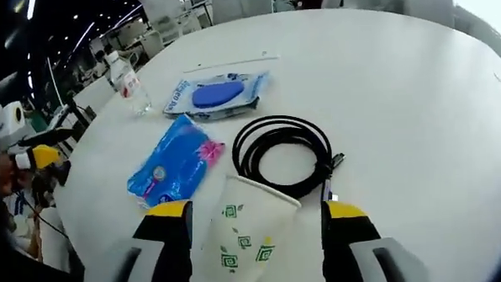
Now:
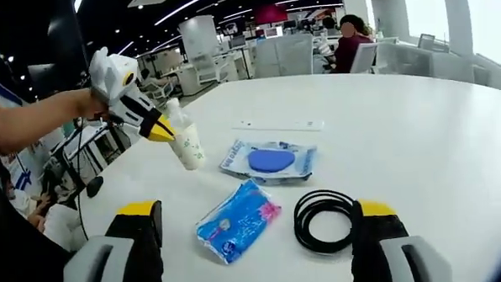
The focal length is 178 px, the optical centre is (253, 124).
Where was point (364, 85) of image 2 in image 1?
[329, 18]
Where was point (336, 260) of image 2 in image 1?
[300, 212]
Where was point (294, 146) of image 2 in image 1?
[244, 75]
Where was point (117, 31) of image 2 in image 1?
[75, 17]
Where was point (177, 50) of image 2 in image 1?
[140, 19]
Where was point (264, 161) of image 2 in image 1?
[209, 95]
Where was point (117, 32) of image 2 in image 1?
[75, 18]
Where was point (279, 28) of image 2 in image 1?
out of view
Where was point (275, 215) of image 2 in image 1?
[217, 154]
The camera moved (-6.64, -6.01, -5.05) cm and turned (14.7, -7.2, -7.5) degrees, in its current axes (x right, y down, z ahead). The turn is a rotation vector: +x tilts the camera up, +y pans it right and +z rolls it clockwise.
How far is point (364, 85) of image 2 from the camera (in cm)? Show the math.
In image 1: (329, 18)
Lens distortion: too large to triangulate
Depth ≈ 71.0 cm
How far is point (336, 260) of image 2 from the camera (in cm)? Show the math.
In image 1: (300, 212)
Lens distortion: too large to triangulate
Depth ≈ 17.8 cm
